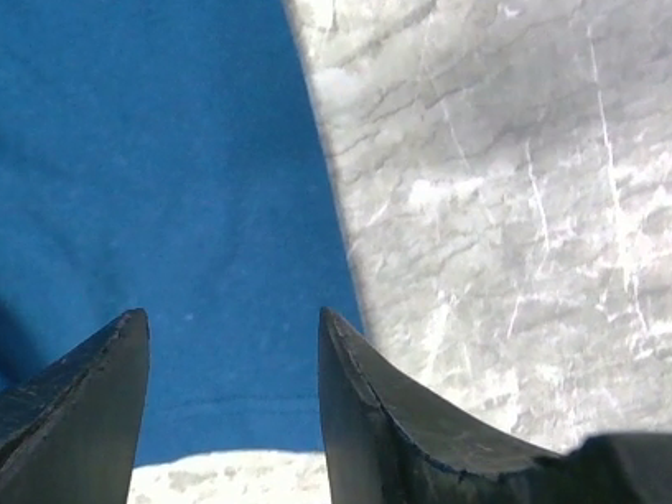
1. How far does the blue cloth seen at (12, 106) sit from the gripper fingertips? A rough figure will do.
Estimated at 11 cm.
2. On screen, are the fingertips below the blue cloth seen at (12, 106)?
Yes.
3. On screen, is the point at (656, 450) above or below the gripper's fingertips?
In the picture, the point at (656, 450) is below the gripper's fingertips.
